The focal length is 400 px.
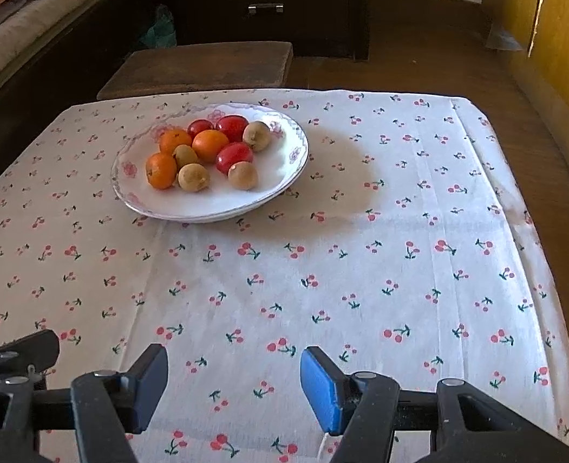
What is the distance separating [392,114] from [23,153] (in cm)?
47.3

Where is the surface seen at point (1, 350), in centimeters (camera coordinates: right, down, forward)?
(-11.4, 4.7, 12.9)

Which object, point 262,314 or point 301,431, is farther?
point 262,314

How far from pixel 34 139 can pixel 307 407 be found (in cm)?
49.2

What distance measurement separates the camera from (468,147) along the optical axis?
40.0 centimetres

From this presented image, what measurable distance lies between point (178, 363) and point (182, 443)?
0.057 meters

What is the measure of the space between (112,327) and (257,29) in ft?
3.189

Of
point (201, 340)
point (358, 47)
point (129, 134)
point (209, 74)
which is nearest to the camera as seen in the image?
point (201, 340)

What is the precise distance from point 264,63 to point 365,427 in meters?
0.559

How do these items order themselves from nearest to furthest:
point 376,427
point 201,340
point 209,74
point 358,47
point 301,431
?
point 376,427 → point 301,431 → point 201,340 → point 209,74 → point 358,47

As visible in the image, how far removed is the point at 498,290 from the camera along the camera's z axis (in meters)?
0.281

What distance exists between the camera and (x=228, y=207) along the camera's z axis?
0.350m

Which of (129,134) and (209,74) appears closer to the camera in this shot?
(129,134)

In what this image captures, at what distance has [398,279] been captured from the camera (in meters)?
0.297

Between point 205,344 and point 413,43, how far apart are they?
1.233 m

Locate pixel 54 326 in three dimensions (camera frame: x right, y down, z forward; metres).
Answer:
(-0.180, 0.074, 0.274)

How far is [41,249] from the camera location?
0.329 metres

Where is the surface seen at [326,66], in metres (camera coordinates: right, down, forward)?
(0.124, -0.455, 1.048)

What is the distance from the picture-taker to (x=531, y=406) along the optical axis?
0.709 feet

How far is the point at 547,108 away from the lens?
850 mm

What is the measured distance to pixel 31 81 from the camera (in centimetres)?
50.0

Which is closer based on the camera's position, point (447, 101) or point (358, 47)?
point (447, 101)

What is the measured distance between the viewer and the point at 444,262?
0.303m
